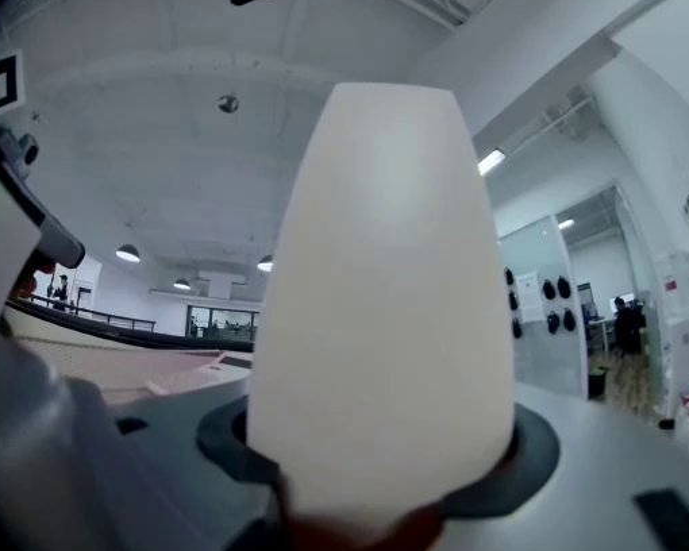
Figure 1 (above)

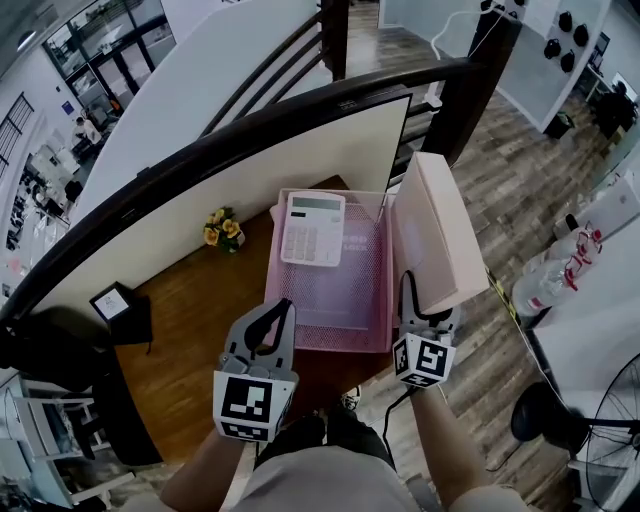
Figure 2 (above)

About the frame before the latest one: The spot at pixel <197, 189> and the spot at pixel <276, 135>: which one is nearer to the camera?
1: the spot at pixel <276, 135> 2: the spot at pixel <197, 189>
1: the spot at pixel <276, 135>

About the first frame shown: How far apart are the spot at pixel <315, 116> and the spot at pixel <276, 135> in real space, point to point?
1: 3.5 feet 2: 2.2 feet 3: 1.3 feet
2: 2.2 feet

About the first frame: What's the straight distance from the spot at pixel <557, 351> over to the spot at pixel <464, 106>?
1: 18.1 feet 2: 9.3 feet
2: 9.3 feet

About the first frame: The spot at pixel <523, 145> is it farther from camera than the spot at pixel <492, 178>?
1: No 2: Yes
1: No

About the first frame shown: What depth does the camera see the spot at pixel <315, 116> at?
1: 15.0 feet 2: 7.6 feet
2: 7.6 feet

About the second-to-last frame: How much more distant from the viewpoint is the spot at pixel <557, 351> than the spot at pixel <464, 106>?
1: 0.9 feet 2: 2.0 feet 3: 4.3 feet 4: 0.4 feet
2: 2.0 feet

